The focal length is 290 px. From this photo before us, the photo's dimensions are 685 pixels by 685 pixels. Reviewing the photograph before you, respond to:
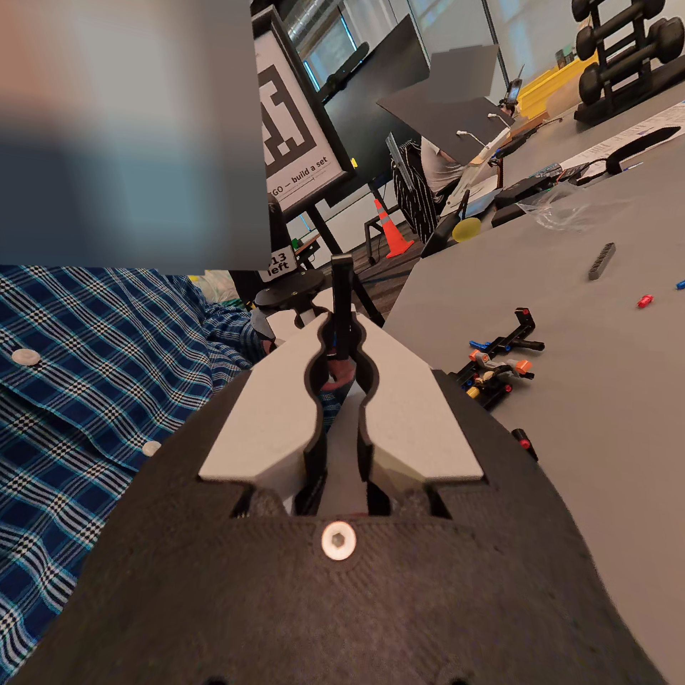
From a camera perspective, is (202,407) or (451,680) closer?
(451,680)

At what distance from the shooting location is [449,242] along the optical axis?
647mm

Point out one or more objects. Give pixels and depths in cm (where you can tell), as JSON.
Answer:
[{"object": "framed sign", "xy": [293, 148], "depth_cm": 59.8}, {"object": "similar sticker", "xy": [280, 264]}]

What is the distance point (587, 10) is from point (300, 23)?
166.36 inches

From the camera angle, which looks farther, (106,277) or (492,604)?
(106,277)

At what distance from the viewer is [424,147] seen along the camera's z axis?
6.128ft

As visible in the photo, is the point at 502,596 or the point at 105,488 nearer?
the point at 502,596

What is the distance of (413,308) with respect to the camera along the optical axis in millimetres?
444

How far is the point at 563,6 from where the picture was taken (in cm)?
309.5

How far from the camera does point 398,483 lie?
0.226 ft

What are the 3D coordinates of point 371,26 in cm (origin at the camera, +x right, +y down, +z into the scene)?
(35.7, -388.2, 352.8)

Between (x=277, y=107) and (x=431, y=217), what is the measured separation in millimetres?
1705

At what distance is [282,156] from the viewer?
0.596 meters

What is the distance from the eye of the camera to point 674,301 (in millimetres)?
207

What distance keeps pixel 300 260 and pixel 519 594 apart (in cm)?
327.4

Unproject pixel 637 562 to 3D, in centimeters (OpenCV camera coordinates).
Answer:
(12.3, 9.2, 12.0)

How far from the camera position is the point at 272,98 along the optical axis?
56.3cm

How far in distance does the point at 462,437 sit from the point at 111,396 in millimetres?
217
